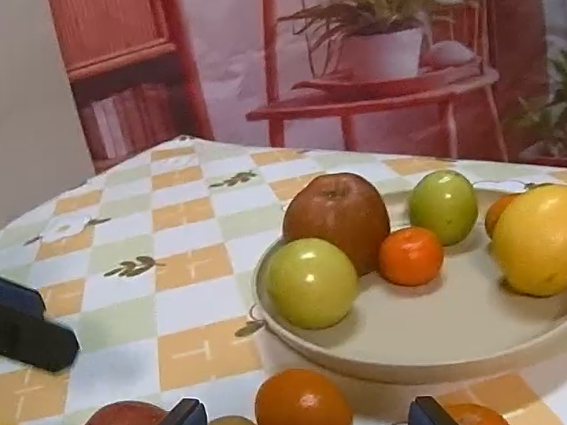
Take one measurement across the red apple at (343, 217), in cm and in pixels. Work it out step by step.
Actual size ≈ 5.9 cm
Edges: (295, 195), (385, 238)
Size in pixels = √((385 - 295)² + (238 - 195)²) = 100 px
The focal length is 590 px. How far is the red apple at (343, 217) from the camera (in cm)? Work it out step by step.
Depth = focal length × actual size / size in pixels = 590 × 5.9 / 100 = 34.8 cm
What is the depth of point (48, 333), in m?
0.20
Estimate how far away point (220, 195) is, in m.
0.53
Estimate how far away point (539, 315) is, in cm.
28.9
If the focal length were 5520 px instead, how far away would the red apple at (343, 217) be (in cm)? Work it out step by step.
Depth = focal length × actual size / size in pixels = 5520 × 5.9 / 100 = 325.7 cm
